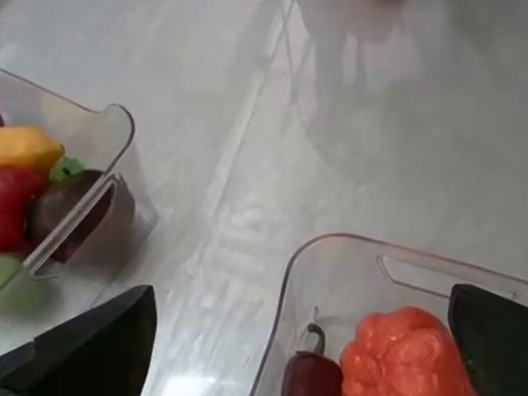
**left or right of the gripper, the orange-red pepper located at (405,376)?**
right

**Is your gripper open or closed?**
It is open, with its two black fingers spread wide apart.

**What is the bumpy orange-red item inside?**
A clear plastic bin

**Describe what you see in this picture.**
Two clear plastic bins holding what look like toy vegetables and fruit sit on a shiny grey-white surface, with two black gripper fingers at the lower edges of the view.

